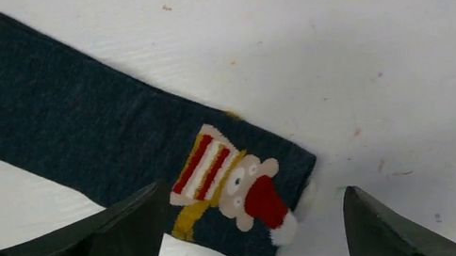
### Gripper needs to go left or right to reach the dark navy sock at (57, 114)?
left

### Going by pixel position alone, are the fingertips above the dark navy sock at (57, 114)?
no

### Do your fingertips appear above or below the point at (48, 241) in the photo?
above

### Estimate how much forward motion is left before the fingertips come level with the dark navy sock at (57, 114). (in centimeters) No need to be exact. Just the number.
8

